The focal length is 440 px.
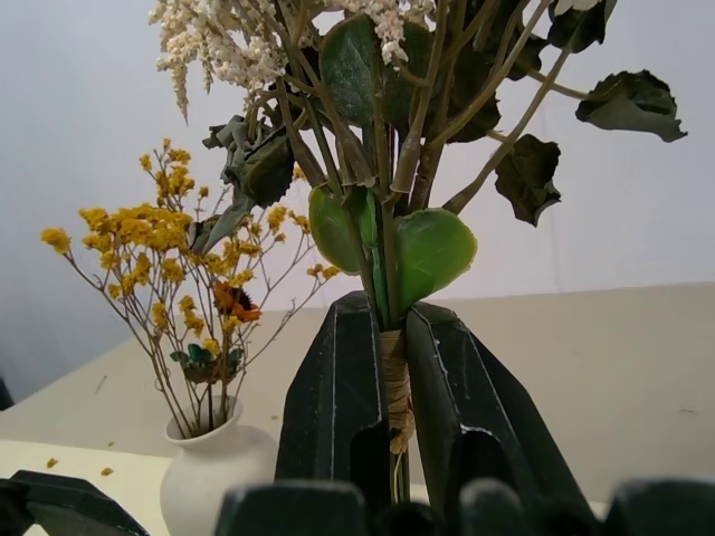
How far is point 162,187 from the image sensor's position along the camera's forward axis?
0.273 meters

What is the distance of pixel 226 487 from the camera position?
0.878 feet

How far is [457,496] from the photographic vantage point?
63 millimetres

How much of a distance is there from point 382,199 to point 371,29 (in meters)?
0.035

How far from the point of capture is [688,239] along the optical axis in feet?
1.820

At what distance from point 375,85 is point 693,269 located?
2.111 feet

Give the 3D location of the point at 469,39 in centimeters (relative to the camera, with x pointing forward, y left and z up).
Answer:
(9.5, -2.5, 4.9)

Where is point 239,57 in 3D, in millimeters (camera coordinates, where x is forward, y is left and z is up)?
(101, 26, 48)

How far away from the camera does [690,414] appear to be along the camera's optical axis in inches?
15.26

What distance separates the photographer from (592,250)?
0.597m

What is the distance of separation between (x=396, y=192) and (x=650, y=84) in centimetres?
7.9

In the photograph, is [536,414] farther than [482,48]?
No

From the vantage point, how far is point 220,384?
0.316m

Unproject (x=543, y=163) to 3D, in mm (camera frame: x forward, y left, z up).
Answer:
(117, -51, 28)

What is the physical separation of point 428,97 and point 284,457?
7.4 centimetres

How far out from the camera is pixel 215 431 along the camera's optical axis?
0.280 metres

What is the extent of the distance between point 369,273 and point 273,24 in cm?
6.0

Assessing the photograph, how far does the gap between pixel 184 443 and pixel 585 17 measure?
288 mm

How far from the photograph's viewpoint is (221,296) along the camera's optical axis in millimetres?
282

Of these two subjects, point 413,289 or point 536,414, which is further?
point 413,289
